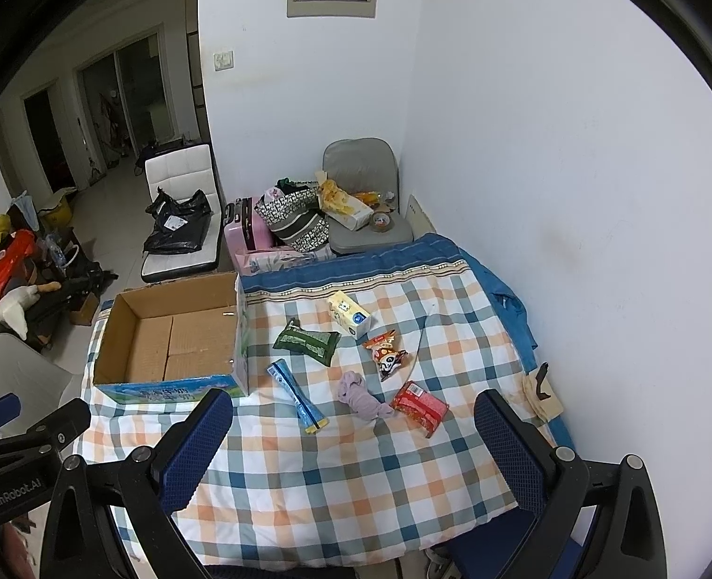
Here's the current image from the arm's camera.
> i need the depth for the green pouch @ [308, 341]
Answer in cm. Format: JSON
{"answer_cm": 58.2}
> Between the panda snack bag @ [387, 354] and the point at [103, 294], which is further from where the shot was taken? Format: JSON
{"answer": "point at [103, 294]"}
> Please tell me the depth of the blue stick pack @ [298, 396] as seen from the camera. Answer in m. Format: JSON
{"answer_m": 0.507}
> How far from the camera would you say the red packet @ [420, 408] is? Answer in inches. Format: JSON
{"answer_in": 20.3}
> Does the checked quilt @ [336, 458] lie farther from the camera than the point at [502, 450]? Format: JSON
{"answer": true}
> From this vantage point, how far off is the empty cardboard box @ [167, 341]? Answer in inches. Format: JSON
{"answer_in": 22.6}
